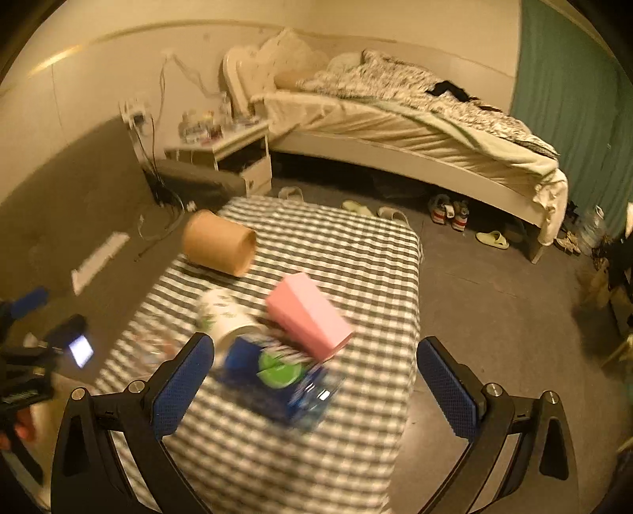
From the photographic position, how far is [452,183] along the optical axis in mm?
1091

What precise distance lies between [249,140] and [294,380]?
1.231 m

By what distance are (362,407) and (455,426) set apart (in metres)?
0.194

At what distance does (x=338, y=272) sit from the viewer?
14.53 inches

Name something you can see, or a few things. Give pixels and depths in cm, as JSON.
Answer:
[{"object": "pink cup", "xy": [309, 312], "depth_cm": 25.7}, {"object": "blue bottle", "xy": [277, 376], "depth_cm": 20.0}]

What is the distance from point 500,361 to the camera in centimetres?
72.4

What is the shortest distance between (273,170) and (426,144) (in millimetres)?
1054

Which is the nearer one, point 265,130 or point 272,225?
point 272,225

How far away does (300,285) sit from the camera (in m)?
0.275

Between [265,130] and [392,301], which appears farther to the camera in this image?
[265,130]

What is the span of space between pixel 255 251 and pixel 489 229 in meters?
1.500

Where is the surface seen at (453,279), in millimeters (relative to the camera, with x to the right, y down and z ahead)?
(646, 66, 1022)

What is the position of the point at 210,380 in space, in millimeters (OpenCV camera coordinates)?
(-128, 138, 252)

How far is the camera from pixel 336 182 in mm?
1605

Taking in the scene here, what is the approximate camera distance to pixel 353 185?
5.184 ft

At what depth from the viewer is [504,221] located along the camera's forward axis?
1.285 metres

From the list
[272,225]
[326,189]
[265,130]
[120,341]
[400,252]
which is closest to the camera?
[120,341]

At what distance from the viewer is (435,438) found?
56.7 centimetres
